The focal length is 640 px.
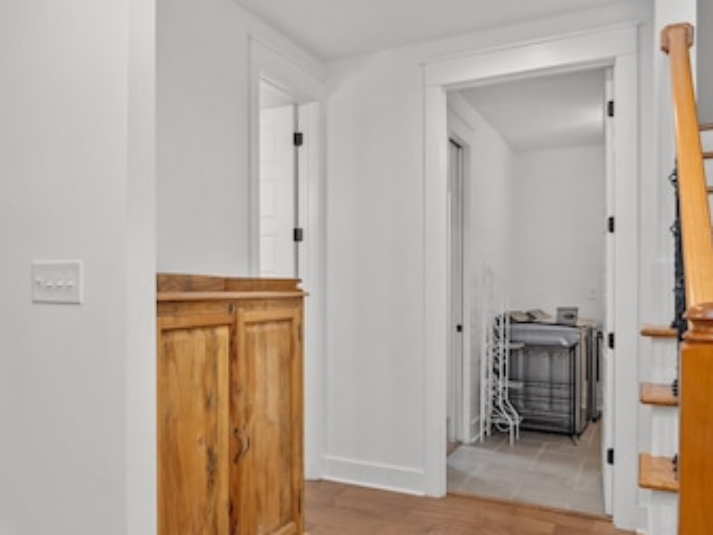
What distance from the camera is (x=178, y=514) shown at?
1.99 meters

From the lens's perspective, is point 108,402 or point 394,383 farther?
point 394,383

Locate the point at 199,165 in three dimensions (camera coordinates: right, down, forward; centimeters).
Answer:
(-77, -49, 306)

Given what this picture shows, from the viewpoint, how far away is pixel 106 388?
5.49 feet

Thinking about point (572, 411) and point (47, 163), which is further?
point (572, 411)

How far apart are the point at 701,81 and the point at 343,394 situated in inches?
112

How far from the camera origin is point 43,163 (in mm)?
1798

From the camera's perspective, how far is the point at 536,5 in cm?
354

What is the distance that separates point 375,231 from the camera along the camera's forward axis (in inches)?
160

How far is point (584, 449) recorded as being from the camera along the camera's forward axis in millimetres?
5208

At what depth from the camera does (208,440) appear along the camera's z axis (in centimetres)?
214

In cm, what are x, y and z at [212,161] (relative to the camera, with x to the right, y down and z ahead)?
(-73, -53, 315)

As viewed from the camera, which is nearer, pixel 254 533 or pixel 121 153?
pixel 121 153

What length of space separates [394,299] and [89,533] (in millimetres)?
2560

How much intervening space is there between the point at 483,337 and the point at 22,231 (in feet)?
14.5

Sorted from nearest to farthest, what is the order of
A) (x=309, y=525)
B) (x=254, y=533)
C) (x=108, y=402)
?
(x=108, y=402)
(x=254, y=533)
(x=309, y=525)

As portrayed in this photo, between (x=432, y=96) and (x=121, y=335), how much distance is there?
2802 millimetres

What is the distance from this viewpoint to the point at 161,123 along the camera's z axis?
279 centimetres

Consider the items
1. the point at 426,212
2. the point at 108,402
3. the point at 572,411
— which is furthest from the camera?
the point at 572,411

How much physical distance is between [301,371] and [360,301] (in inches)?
51.0

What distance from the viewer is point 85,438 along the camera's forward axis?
1.70 m

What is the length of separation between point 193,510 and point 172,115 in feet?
5.68

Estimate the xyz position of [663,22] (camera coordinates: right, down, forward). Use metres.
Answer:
(1.11, -0.91, 2.62)
